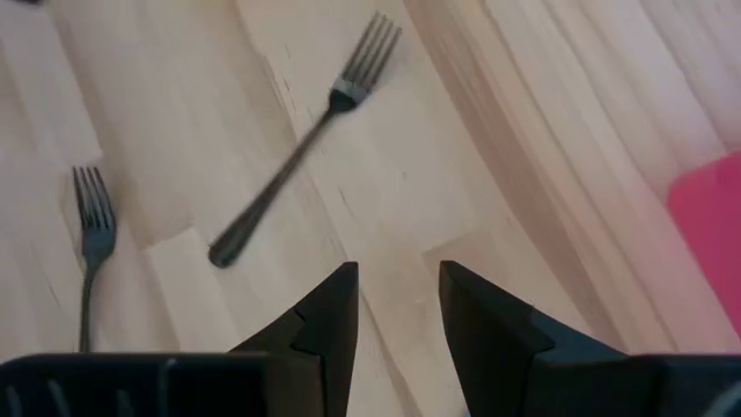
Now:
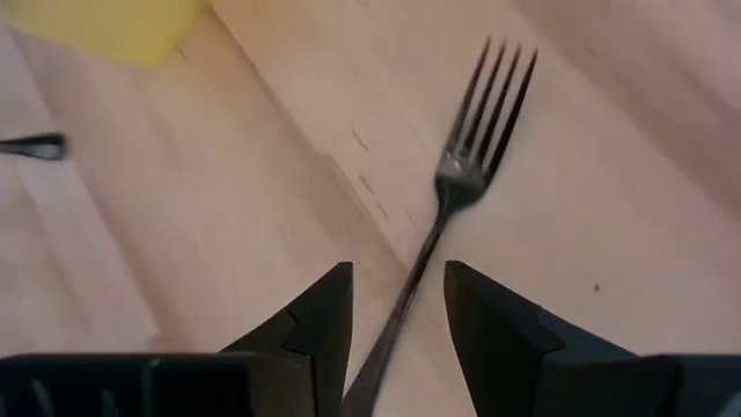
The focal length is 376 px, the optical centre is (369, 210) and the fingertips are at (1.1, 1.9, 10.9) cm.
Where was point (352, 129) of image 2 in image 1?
[285, 42]
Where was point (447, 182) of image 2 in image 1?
[337, 94]
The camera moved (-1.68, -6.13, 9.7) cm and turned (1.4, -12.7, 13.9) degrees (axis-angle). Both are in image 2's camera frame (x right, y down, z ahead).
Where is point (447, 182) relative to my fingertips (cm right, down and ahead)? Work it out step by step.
Same point in image 1: (337, 94)
Lens distortion: small
Without the rotation = (337, 94) rotated by (-1.4, 12.7, -13.9) degrees = (394, 105)
Parallax in y = 105 - 182 = -77 px
Pixels from centre = 105 - 210 = -105 px
Depth = (focal length * move down - pixels from centre * move ahead) / parallax = (376 * (-6.13) - (-105) * 9.7) / (-77) = (-2304.88 - (-1018.5)) / (-77) = -1286.38 / (-77) = 16.7 cm
Right of the camera = (x - centre x) * depth / focal length = (447 - 369) * 16.7 / 376 = 3.5 cm
Down from the camera = (y - centre y) * depth / focal length = (182 - 210) * 16.7 / 376 = -1.2 cm
From the fingertips = (right, down, depth) - fingertips = (3.5, -1.2, 16.7) - (1.1, 1.9, 10.9) = (2.4, -3.1, 5.8) cm
Would the fingertips close on that exact spot? no
